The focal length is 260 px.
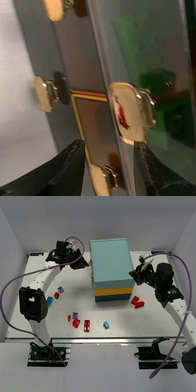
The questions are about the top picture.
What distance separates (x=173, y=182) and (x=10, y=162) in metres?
0.269

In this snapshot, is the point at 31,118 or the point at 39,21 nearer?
the point at 39,21

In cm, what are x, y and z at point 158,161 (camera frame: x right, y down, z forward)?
(2.5, 2.6, 10.5)

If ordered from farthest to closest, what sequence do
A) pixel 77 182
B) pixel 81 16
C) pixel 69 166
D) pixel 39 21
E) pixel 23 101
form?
1. pixel 23 101
2. pixel 39 21
3. pixel 81 16
4. pixel 77 182
5. pixel 69 166

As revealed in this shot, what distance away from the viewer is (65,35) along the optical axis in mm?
228

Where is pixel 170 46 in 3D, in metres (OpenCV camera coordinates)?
(0.039, -0.028, 0.139)

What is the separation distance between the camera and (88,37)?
202 millimetres

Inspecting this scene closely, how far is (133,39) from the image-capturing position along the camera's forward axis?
0.162m

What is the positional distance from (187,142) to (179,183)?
0.236 feet

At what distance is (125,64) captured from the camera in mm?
176

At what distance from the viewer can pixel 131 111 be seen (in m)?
0.156

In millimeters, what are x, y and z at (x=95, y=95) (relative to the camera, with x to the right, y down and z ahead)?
(-1, -1, 218)

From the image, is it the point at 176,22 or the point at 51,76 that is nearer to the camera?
the point at 176,22

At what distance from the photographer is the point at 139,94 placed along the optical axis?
0.497ft

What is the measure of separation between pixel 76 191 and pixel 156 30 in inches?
3.74

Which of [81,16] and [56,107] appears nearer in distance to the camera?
[81,16]

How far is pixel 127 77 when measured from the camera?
0.584 ft

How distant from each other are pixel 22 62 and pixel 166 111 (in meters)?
0.211

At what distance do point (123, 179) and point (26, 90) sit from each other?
164mm

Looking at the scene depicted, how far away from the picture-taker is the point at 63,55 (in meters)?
0.245

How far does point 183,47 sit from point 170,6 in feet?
0.071

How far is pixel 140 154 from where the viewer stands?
0.116 metres

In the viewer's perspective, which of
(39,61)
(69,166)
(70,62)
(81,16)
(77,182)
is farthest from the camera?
(39,61)
